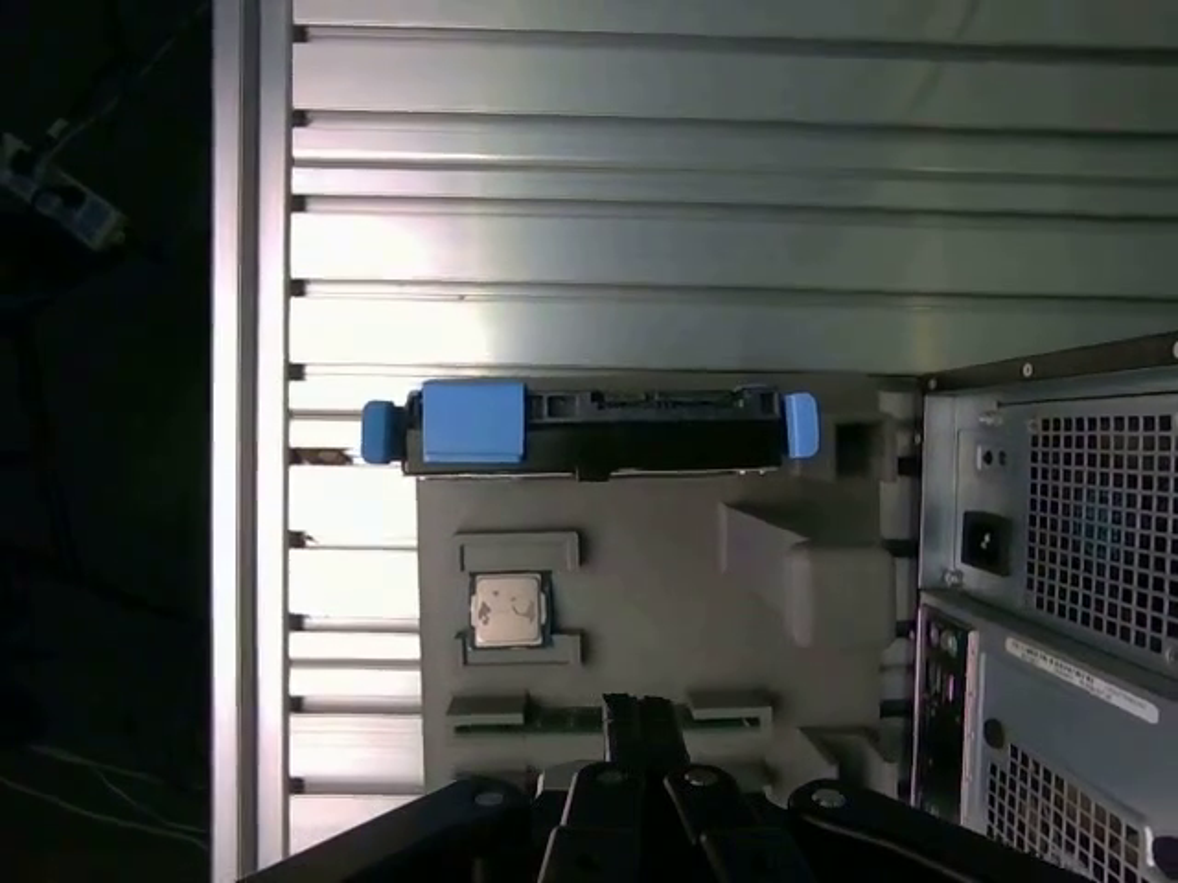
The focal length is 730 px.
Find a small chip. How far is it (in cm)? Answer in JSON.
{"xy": [508, 617], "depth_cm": 33.1}
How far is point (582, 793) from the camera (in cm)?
10.4
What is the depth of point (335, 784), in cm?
35.0
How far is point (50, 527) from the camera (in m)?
1.129
